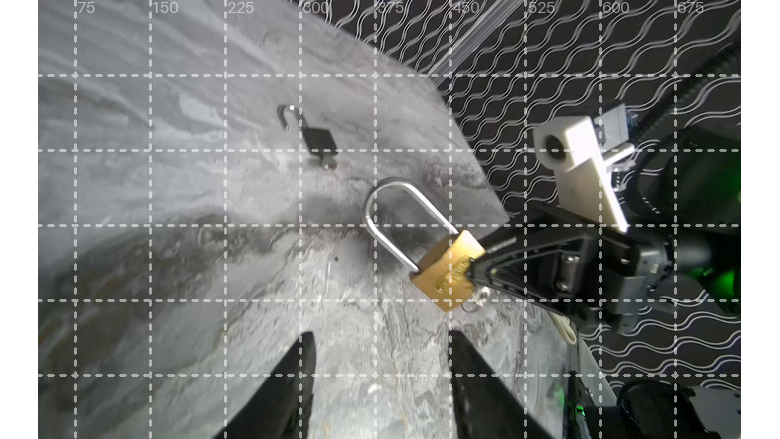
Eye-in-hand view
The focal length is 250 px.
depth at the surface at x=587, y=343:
61.9 centimeters
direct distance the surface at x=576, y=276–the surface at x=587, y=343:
63.9 centimeters
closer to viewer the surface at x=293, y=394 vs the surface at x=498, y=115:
The surface at x=293, y=394
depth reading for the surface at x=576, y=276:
18.1 centimeters
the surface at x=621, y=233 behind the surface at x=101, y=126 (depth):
2.4 centimeters
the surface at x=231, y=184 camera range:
18.8 centimeters
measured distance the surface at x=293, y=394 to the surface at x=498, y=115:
77.1 centimeters
